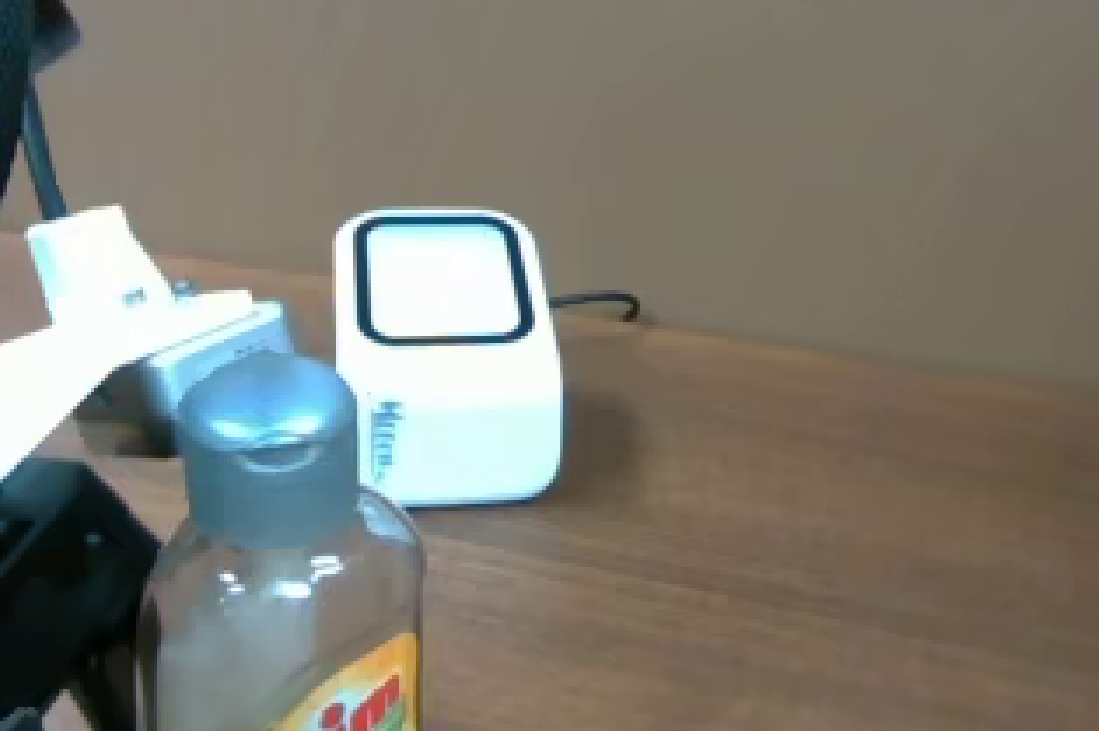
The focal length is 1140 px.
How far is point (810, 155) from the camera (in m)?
0.59
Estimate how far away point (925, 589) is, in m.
0.43
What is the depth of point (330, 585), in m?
0.19
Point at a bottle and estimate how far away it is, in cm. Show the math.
Location: (285, 578)
Endpoints: (141, 676), (418, 674)
Size in the image = sqrt((418 - 141)**2 + (676 - 674)**2) = 277 px
True size ~ 4.9 cm
Depth = focal length * true size / size in the image = 1140 * 4.9 / 277 = 20.2 cm
